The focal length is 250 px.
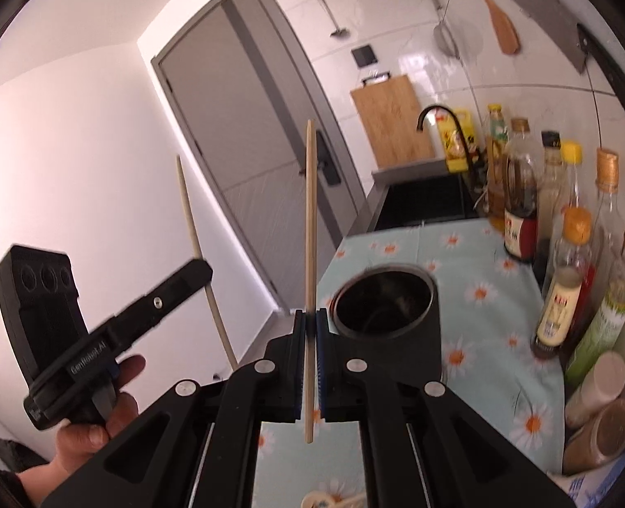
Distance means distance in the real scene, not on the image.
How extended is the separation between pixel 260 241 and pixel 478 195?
1.30 metres

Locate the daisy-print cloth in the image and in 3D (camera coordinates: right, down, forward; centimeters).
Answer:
[488,394], at (21.8, 17.2, 21.8)

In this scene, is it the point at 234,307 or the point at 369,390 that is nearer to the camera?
the point at 369,390

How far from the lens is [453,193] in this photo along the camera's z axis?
2.858 ft

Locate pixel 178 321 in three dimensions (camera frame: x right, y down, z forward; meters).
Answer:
(-0.778, 0.392, 1.288)

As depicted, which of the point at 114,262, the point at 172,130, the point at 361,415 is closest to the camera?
the point at 361,415

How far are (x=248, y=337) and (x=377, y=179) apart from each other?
4.505ft

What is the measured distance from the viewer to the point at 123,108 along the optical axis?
0.97m

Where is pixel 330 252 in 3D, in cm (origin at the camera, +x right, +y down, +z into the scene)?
(10.2, -0.6, 145.4)

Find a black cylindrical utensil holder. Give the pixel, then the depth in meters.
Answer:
(387, 312), 0.274 meters

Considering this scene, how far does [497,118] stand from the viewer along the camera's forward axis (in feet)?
1.34

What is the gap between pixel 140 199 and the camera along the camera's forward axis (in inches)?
44.68

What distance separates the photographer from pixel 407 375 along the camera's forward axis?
0.677 ft

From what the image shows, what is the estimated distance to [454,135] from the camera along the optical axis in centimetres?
75.6

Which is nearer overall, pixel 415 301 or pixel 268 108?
pixel 415 301

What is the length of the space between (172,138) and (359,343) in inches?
64.58

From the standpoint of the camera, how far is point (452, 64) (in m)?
0.64

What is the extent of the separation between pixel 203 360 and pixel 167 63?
1.90m

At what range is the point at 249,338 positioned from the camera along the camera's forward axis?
1.73 metres
